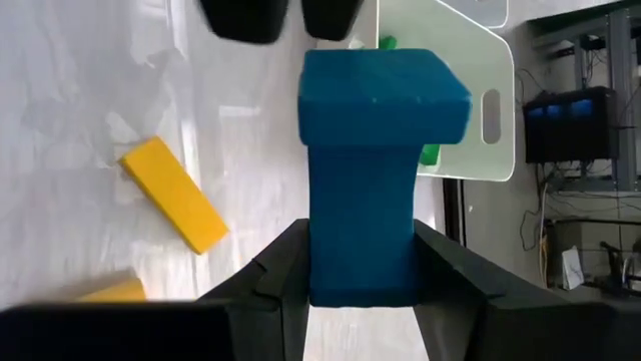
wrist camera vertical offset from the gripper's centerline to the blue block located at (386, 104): Roughly 4.8 centimetres up.
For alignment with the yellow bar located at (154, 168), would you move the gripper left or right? Left, judging by the image.
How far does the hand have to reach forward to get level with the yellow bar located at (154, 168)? Estimated 8.9 centimetres.
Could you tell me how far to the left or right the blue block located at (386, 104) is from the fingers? Roughly 0.1 centimetres right.
